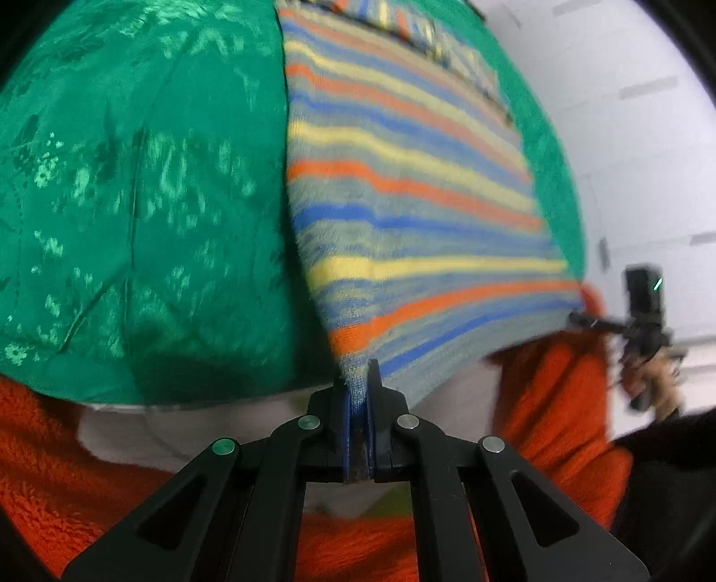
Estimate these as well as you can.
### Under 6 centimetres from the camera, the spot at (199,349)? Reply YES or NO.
NO

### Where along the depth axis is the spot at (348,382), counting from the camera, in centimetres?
10.3

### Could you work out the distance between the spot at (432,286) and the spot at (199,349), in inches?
6.8

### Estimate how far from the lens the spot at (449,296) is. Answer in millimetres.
227

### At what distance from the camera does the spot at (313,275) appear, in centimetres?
13.8

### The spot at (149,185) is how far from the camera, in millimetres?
104

